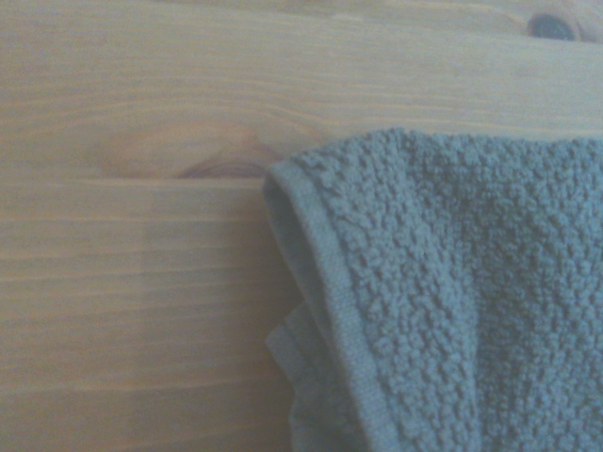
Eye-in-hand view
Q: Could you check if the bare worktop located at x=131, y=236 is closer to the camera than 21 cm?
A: yes
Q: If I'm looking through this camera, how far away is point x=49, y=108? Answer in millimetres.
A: 139 mm
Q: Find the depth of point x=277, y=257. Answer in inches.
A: 6.0 in
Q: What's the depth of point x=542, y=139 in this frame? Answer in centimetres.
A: 19.1 cm
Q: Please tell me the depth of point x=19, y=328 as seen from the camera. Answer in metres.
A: 0.128 m
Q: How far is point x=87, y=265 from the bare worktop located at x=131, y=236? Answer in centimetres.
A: 1.2 cm
